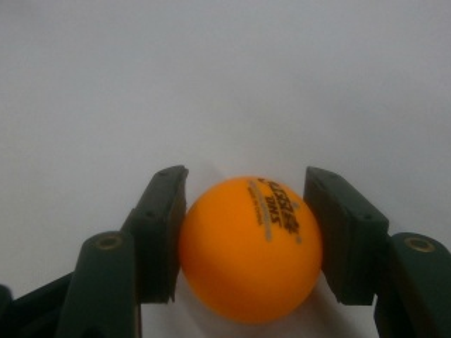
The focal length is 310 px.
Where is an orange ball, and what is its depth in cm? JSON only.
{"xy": [251, 242], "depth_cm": 6.0}
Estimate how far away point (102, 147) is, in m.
0.132
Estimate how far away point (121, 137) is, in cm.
13.3
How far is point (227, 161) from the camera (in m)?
0.125
